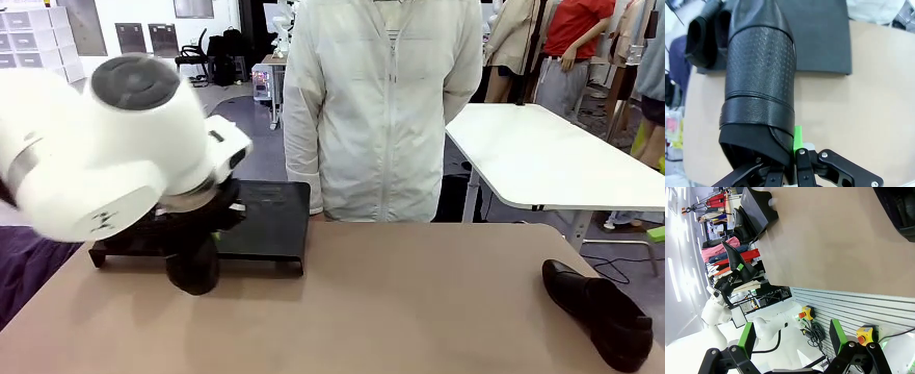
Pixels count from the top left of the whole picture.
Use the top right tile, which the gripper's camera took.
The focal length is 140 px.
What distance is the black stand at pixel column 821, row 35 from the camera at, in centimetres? The camera is 34.2 centimetres from the black stand at pixel column 821, row 35.
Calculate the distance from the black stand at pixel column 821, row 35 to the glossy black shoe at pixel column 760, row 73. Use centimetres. Roughly 29.0 centimetres.
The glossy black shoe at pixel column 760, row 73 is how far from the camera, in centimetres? Around 11.0 centimetres.
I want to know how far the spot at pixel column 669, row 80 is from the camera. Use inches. 47.9 inches.
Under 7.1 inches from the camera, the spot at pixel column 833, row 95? nope
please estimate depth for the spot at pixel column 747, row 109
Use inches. Roughly 3.9 inches from the viewpoint.
